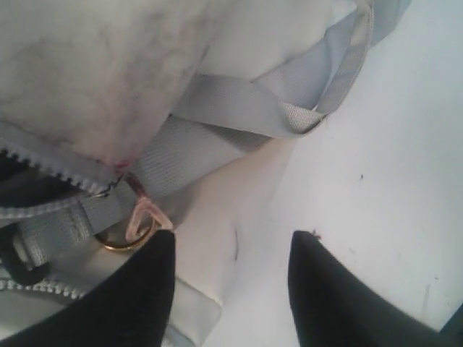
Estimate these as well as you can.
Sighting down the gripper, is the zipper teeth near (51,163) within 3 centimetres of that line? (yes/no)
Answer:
No.
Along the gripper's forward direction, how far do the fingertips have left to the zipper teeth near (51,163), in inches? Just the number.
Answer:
0.4
